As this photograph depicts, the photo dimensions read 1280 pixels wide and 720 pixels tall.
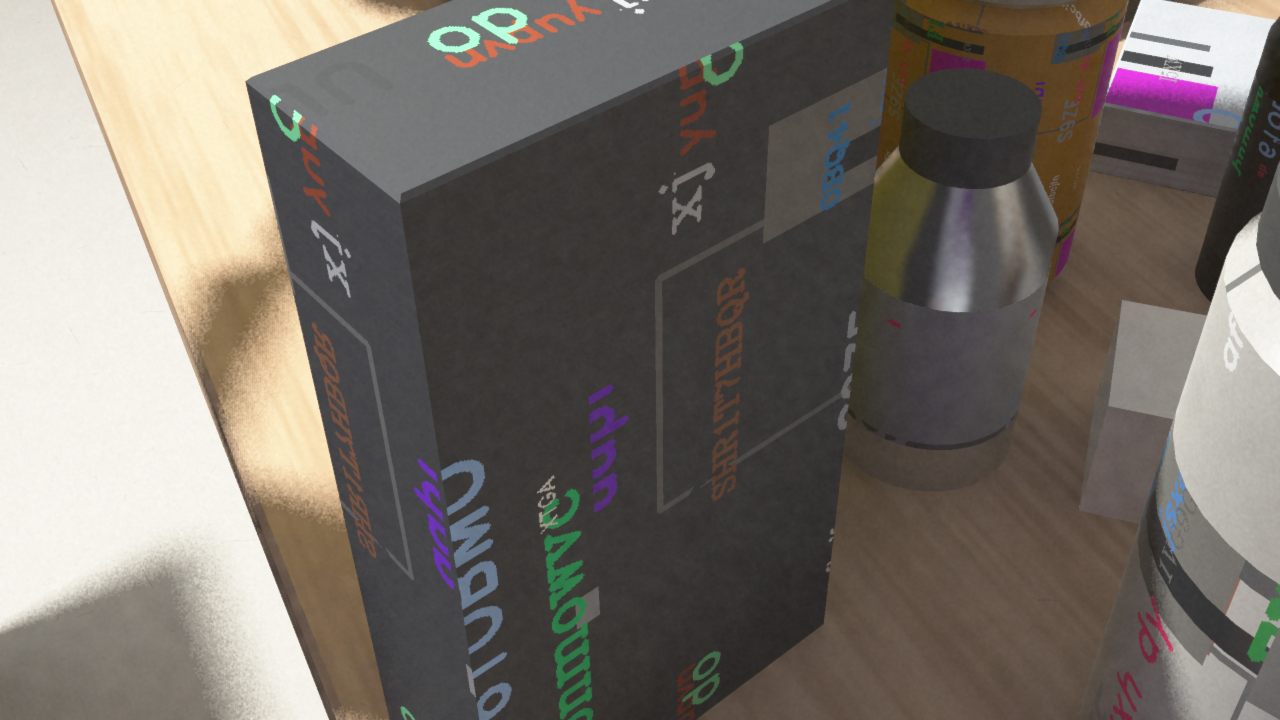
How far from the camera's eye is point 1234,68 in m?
0.468

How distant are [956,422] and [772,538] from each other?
77mm

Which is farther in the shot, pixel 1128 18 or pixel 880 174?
pixel 1128 18

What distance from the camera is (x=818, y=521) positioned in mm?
301

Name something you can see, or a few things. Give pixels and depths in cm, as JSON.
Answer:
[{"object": "bottle", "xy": [950, 284], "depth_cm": 31.8}]

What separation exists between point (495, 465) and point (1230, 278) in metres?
0.117

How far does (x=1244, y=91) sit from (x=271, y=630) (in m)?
1.057

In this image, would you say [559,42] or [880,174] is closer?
[559,42]

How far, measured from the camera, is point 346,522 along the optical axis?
0.263m

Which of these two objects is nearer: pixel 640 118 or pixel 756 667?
pixel 640 118

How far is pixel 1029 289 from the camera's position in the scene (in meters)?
0.325

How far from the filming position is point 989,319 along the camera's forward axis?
32.5 cm

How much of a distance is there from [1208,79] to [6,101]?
6.307ft

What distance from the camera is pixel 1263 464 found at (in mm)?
210

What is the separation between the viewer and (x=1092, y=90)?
1.227 feet

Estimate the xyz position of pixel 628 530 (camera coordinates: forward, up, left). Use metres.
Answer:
(0.253, -0.031, 0.002)

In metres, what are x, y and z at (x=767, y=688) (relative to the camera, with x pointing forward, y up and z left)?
(0.318, -0.074, -0.029)

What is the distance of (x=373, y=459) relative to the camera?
0.233m
